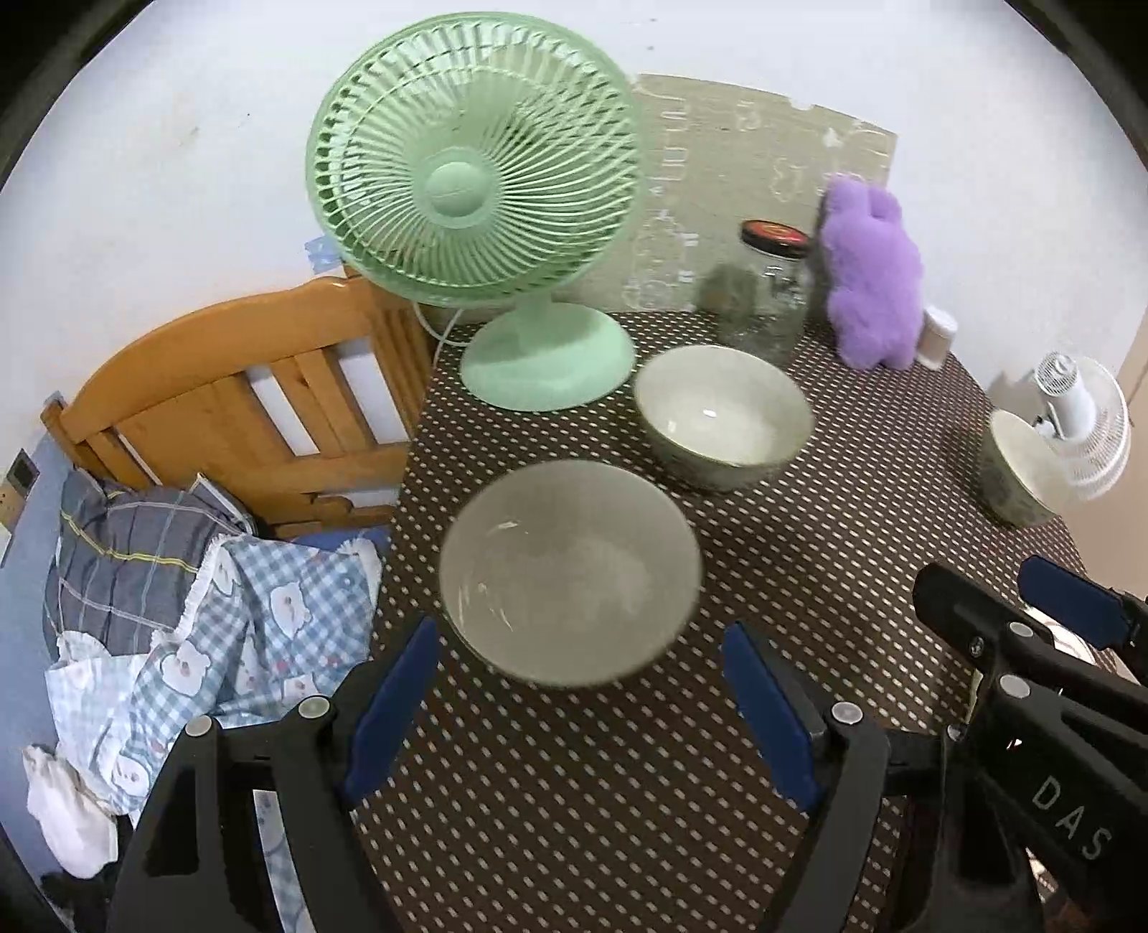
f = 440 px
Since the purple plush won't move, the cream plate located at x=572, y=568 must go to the right in the image to meet it.
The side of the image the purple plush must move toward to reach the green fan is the left.
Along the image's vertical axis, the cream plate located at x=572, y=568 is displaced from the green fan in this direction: down.
